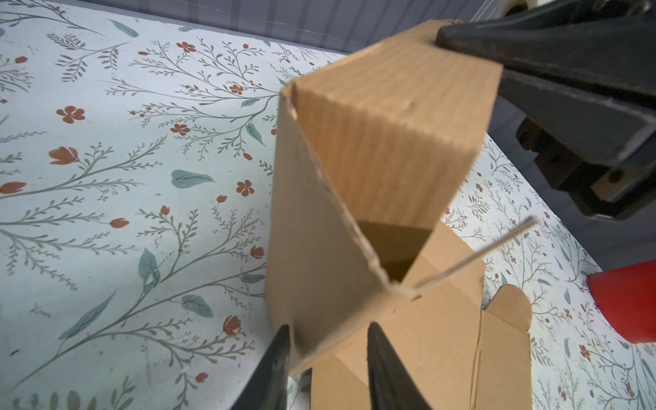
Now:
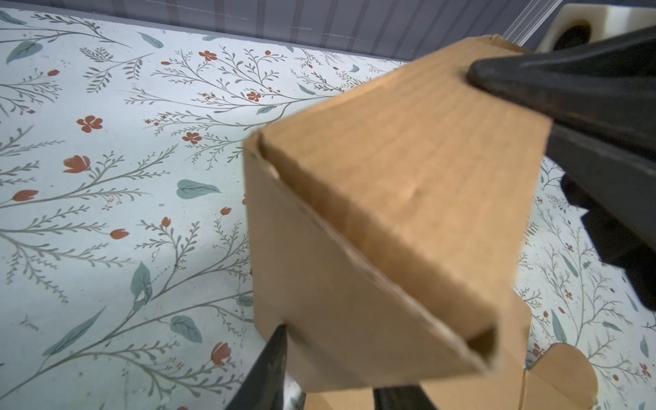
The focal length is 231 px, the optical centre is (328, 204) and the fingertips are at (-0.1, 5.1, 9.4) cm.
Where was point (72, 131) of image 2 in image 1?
[53, 122]
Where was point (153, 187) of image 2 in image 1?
[147, 178]
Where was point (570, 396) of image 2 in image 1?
[513, 324]
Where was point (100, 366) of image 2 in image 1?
[118, 344]
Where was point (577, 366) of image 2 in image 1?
[517, 300]
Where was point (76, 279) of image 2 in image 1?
[81, 267]
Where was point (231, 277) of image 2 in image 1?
[234, 258]
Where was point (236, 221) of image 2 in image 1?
[232, 208]
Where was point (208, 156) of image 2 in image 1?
[198, 147]
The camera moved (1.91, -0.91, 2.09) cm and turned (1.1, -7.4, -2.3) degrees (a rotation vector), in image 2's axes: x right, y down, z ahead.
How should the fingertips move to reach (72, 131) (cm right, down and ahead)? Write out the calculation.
In image 1: (53, 122)
Lens distortion: small
Without the rotation = (53, 122) rotated by (-1.1, 7.4, 2.3) degrees = (120, 128)
Disparity in x = 120 − 72 = 48 px
Pixels from centre = 120 − 328 = -208 px
Depth = (focal length × move right − pixels from centre × move ahead) ÷ disparity = (231 × 1.91 − (-208) × 2.09) ÷ 48 = (441.21 − (-434.72)) ÷ 48 = 875.93 ÷ 48 = 18.2 cm
Right of the camera ≈ -20.2 cm
Down from the camera ≈ -5.5 cm
From the fingertips = (right, down, depth) − fingertips = (-20.2, -5.5, 18.2) − (-0.1, 5.1, 9.4) = (-20.1, -10.6, 8.8) cm
Is that point where the fingertips would close? no
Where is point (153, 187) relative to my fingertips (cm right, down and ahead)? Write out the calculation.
In image 1: (147, 178)
Lens distortion: small
Without the rotation = (147, 178) rotated by (-1.1, 7.4, 2.3) degrees = (192, 178)
Disparity in x = 192 − 153 = 39 px
Pixels from centre = 192 − 328 = -136 px
Depth = (focal length × move right − pixels from centre × move ahead) ÷ disparity = (231 × 1.91 − (-136) × 2.09) ÷ 39 = (441.21 − (-284.24)) ÷ 39 = 725.45 ÷ 39 = 18.6 cm
Right of the camera = (x − centre x) × depth ÷ focal length = (153 − 328) × 18.6 ÷ 231 = -14.1 cm
Down from the camera = (y − centre y) × depth ÷ focal length = (187 − 204) × 18.6 ÷ 231 = -1.4 cm
From the fingertips = (right, down, depth) − fingertips = (-14.1, -1.4, 18.6) − (-0.1, 5.1, 9.4) = (-14.0, -6.5, 9.2) cm
Is that point where the fingertips would close? no
